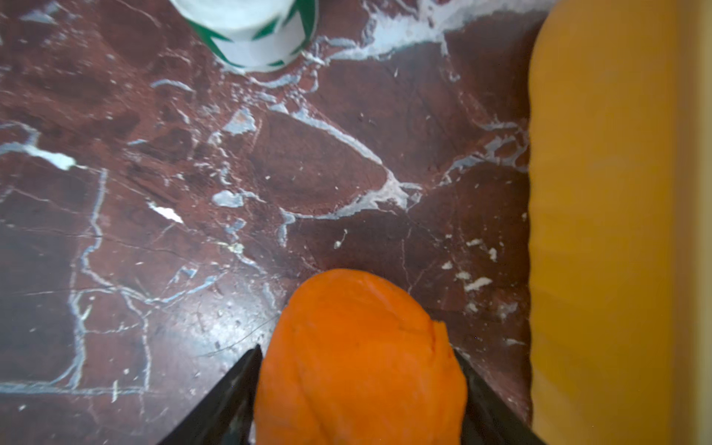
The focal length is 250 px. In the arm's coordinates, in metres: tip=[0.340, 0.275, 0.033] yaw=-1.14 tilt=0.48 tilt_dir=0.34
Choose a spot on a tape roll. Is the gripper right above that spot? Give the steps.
Tape roll: pixel (250, 30)
Spot straight below the gripper: (349, 338)
Offset right in the image ≈ -0.036 m
Offset up in the image ≈ 0.110 m
Image right, in the arm's axes = (cos(yaw), sin(yaw)) = (cos(-1.14), sin(-1.14)) = (0.418, -0.909)
Image up, in the arm's axes = (-sin(yaw), cos(yaw)) = (0.909, 0.418)
Move = offset right × image right + offset up × image up = -0.036 × (0.418, -0.909) + 0.110 × (0.909, 0.418) = (0.085, 0.079) m
New position = tip + move = (0.340, 0.275) + (0.085, 0.079) = (0.425, 0.354) m
Distance to move = √(0.085² + 0.079²) = 0.116 m
Lined up (within 0.02 m)? 0.116 ≥ 0.02, so no
